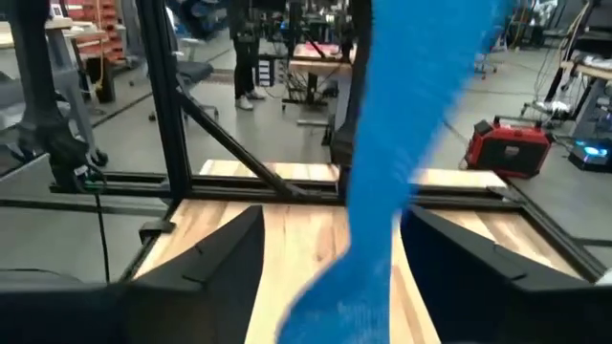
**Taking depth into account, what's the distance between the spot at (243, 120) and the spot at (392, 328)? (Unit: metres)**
3.04 m

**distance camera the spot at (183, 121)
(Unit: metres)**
0.59 m

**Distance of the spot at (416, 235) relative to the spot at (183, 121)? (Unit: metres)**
0.58 m

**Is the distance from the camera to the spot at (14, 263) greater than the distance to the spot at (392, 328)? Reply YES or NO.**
YES

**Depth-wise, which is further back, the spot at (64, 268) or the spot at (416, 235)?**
The spot at (64, 268)

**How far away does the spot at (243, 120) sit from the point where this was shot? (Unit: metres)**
3.26 m

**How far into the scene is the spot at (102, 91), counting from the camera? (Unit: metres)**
3.48 m

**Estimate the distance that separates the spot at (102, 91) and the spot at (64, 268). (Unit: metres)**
2.70 m

